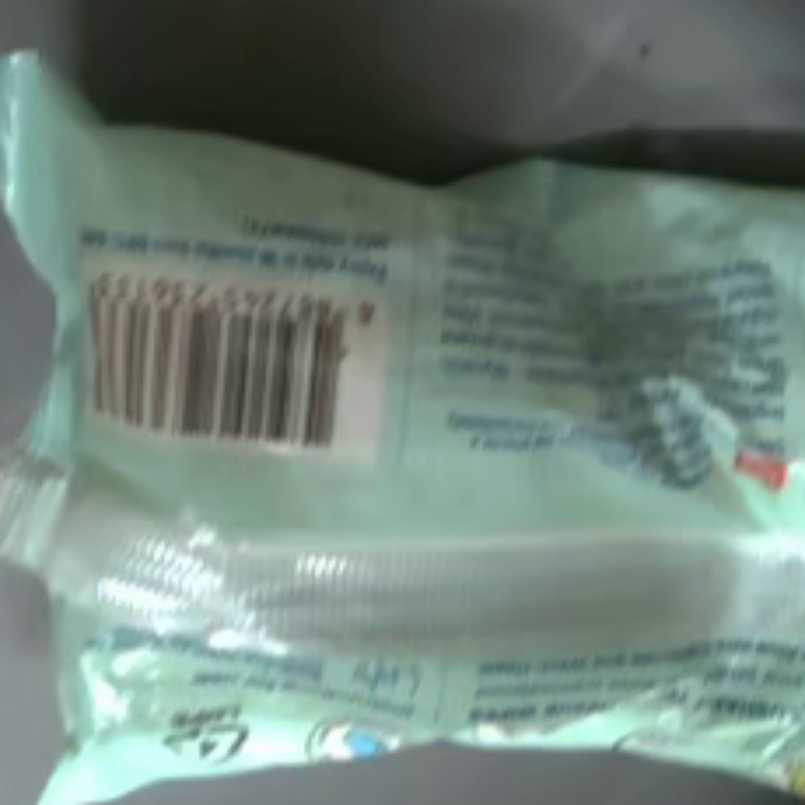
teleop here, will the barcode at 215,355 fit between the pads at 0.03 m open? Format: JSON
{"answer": true}
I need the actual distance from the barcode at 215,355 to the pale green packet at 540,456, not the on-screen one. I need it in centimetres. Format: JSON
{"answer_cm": 3.2}
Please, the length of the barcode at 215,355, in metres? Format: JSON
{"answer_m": 0.023}
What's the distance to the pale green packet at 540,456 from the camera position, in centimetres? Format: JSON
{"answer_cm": 10.7}
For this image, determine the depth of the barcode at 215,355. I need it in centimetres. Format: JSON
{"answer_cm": 10.3}
